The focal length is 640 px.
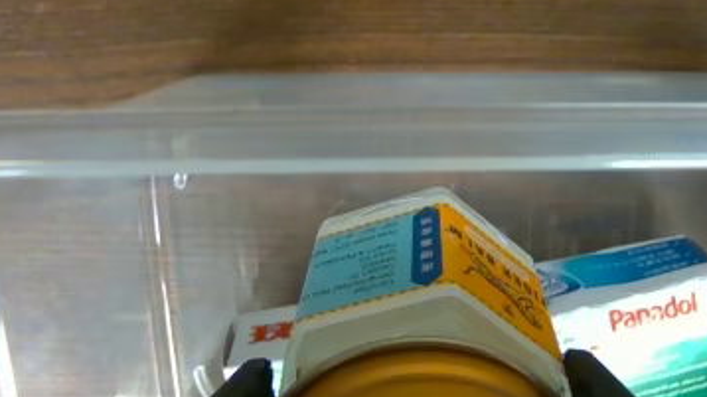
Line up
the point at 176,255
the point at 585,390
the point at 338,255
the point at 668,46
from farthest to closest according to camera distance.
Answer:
the point at 176,255
the point at 668,46
the point at 338,255
the point at 585,390

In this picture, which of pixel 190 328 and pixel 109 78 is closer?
pixel 109 78

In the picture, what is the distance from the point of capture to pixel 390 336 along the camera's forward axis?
3.18 inches

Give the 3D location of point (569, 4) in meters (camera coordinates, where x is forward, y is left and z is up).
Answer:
(0.156, -0.055, 0.049)

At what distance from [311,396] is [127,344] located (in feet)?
0.44

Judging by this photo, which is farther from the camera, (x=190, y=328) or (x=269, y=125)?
(x=190, y=328)

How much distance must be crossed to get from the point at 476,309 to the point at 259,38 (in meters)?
0.10

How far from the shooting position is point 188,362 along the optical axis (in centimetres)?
19.7

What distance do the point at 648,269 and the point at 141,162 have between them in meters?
0.13

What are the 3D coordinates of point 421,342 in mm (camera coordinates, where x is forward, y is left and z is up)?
(79, -8, -17)

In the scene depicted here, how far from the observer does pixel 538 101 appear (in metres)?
0.17

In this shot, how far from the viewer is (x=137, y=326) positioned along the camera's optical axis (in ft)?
0.64

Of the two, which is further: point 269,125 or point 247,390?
point 269,125

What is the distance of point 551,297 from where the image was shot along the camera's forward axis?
0.15 meters

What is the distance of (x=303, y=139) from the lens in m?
0.17

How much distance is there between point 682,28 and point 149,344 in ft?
0.56

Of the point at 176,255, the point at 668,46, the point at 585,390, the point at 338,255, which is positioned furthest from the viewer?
the point at 176,255

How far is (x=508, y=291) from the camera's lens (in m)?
0.09

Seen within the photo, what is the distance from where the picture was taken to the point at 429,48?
162 millimetres

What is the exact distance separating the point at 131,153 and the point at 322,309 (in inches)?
4.14

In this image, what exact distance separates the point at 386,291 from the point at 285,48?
9.4 centimetres

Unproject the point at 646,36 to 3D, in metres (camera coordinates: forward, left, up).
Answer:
(0.157, -0.076, 0.042)

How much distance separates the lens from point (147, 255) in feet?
0.61
